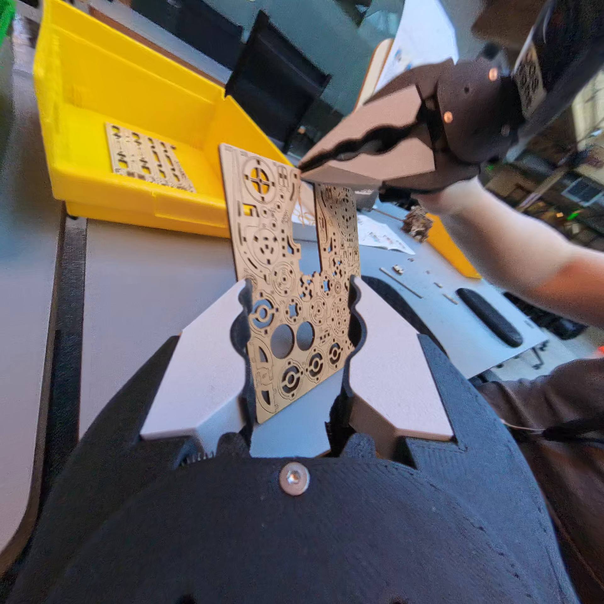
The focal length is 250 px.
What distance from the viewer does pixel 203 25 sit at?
1.904m

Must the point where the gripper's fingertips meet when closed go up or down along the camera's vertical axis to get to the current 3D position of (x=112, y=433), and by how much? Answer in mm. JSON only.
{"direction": "down", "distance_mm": 47}

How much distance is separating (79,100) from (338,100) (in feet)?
16.548

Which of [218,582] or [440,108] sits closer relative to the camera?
[218,582]

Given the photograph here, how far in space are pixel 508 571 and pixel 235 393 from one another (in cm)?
6.2

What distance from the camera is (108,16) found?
1.112 meters

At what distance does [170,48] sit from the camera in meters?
1.325

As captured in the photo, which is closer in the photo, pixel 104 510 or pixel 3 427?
pixel 104 510

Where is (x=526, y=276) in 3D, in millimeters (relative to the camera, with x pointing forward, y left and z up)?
(345, -305, 35)

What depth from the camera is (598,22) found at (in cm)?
10.8

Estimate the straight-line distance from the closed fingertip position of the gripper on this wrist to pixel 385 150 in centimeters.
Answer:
16.2

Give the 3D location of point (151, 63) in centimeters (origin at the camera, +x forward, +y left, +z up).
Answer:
(35.7, 21.2, 33.7)

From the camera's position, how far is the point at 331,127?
4.633 meters

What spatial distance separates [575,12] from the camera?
0.386 feet

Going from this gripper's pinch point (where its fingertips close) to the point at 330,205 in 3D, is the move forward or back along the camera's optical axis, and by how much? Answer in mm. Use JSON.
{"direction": "forward", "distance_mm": 81}

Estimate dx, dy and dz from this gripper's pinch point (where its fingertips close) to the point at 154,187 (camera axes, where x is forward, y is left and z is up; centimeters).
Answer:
(6.8, 12.8, 8.5)

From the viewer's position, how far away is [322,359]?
0.227 meters

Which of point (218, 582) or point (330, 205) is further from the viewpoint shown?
point (330, 205)

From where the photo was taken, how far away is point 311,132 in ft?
15.412

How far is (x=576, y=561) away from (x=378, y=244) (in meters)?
0.531

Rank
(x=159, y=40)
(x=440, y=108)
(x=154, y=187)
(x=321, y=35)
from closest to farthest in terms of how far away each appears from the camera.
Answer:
(x=440, y=108), (x=154, y=187), (x=159, y=40), (x=321, y=35)

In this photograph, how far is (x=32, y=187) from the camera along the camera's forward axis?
23.5 centimetres

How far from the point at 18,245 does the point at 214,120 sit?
1.199 feet

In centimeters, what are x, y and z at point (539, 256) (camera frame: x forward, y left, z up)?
(32.8, -30.8, 5.9)

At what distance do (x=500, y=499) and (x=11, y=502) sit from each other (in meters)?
0.183

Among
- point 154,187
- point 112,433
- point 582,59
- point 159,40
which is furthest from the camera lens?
point 159,40

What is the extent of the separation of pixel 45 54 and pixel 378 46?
689 mm
